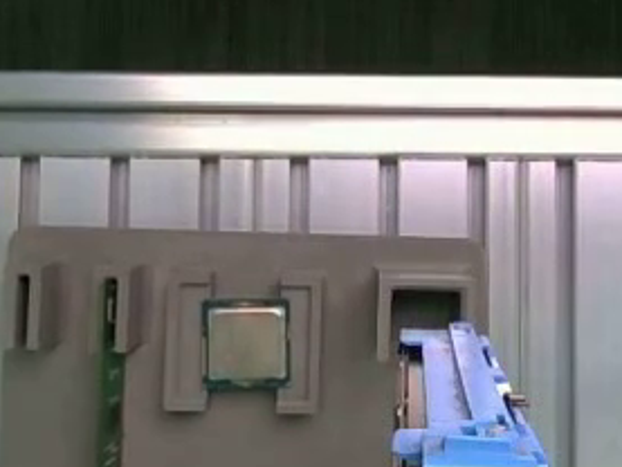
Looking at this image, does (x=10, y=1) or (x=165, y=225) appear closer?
(x=165, y=225)

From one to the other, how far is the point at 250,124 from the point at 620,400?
20.6 cm

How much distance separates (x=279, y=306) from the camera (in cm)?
38.1

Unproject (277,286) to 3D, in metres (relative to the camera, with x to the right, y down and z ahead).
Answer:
(-0.014, 0.022, 0.389)

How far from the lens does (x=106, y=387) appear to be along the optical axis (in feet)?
1.249

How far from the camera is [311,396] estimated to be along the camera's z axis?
0.384 metres

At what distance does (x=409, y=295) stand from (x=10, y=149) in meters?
0.187

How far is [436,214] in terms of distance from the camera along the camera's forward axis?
393 mm

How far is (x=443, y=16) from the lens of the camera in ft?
3.916

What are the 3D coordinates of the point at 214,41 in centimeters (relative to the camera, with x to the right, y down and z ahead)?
(-13.0, -26.3, 122.0)

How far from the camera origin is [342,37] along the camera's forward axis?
1206mm

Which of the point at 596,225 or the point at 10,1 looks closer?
the point at 596,225

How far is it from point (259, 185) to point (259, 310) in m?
0.056

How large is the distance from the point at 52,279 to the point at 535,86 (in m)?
0.224

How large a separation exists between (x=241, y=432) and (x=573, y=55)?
3.092 ft

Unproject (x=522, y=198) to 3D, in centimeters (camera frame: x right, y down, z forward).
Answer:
(9.5, -1.5, 39.2)

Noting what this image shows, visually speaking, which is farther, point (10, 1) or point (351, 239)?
point (10, 1)

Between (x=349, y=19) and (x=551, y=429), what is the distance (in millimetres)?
899

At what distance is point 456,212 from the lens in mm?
392

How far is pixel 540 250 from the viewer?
391 mm

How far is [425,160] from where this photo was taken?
1.290 ft
